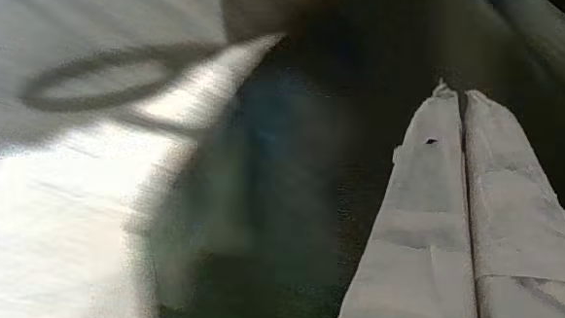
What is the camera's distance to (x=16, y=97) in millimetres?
244

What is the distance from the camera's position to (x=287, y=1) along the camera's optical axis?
24.1 cm

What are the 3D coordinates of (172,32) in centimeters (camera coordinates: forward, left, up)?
(24.1, 3.9, 4.6)

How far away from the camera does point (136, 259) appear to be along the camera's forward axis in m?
0.301

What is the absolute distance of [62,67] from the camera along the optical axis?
24.1 centimetres

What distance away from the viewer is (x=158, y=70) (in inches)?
9.79

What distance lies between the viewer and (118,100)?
253 millimetres

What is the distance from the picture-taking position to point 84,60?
0.791 feet

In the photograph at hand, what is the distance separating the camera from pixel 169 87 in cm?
25.4

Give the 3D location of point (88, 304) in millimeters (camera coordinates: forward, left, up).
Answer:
(312, 86, -67)

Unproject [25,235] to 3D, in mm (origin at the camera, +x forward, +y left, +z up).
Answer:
(280, 102, -31)

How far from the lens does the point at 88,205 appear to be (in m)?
0.279
